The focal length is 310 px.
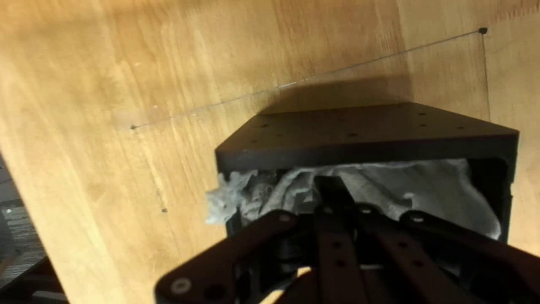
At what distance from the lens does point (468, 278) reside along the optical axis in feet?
0.34

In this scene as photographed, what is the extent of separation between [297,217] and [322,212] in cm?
1.0

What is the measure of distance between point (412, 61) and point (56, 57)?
12.26 inches

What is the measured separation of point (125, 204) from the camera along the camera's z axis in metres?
0.32

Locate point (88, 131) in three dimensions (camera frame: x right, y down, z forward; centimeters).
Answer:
(-17.6, -2.1, 29.9)

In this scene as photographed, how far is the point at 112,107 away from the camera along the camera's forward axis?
0.949 ft

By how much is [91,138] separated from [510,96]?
0.37 meters

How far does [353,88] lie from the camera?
260 mm

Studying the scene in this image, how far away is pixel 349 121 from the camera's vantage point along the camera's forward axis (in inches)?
7.61

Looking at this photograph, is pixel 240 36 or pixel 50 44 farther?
pixel 50 44

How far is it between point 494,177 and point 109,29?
11.89 inches

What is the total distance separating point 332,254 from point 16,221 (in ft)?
5.81

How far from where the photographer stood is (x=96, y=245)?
33.2 centimetres

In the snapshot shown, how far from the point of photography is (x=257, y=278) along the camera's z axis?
0.372 ft

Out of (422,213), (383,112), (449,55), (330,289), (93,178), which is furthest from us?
(93,178)

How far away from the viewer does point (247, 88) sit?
0.27 m

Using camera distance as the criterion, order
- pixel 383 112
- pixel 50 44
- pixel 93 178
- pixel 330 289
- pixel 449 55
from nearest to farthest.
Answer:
pixel 330 289
pixel 383 112
pixel 449 55
pixel 50 44
pixel 93 178

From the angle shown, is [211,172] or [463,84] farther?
[211,172]

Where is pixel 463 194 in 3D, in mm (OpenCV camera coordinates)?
(101, 21, 163)

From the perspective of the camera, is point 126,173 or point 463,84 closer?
point 463,84

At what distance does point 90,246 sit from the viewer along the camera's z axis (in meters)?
0.33

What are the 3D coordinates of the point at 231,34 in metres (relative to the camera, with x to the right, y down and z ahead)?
(-0.033, -0.100, 0.260)

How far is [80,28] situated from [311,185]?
0.25 metres
